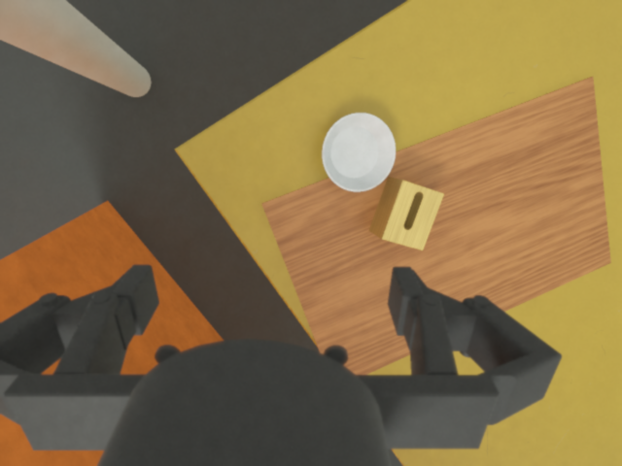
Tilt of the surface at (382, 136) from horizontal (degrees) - 52°
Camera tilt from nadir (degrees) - 19°
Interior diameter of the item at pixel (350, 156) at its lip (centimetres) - 7.5 cm
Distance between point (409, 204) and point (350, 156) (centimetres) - 7.9 cm
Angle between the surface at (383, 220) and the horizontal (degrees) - 89°
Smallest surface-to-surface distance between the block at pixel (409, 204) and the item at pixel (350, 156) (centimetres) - 0.9 cm
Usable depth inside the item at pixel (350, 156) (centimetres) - 1.4 cm
